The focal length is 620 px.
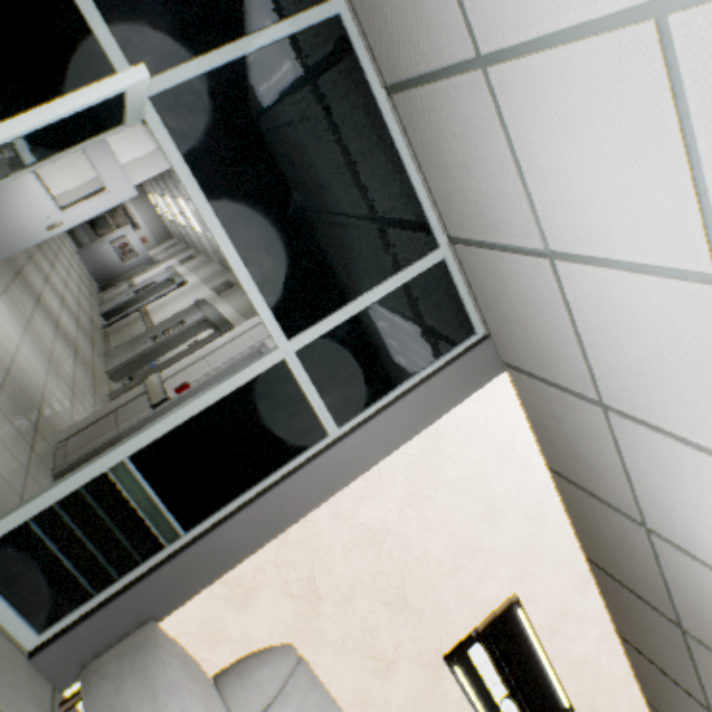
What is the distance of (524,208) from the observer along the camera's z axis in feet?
9.92

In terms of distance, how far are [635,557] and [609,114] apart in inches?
128

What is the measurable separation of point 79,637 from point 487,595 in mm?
2831

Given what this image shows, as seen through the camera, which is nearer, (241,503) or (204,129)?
(204,129)

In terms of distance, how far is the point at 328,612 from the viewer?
432cm

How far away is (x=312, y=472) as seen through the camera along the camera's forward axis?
3.98m

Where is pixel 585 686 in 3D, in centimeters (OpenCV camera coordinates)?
(210, 295, 561)

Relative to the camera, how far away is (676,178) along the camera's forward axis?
2.09 meters

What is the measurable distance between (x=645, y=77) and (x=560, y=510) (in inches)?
149

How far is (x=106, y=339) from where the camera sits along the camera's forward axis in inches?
591

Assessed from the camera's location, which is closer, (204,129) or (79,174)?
(204,129)

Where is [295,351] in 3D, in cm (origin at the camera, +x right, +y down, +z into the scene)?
(-35, -5, 381)

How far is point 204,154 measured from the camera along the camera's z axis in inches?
132

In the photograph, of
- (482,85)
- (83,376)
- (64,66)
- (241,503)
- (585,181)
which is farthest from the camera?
(83,376)

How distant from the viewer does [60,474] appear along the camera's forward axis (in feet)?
19.0

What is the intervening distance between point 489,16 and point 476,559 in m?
3.75

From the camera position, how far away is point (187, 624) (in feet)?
12.9

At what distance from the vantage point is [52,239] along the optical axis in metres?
18.0

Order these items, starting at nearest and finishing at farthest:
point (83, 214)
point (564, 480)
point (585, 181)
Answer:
point (585, 181) < point (564, 480) < point (83, 214)

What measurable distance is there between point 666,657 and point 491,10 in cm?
488

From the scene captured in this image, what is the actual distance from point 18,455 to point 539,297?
436cm

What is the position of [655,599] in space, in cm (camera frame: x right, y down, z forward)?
(217, 174, 438)

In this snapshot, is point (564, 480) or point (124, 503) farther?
point (564, 480)
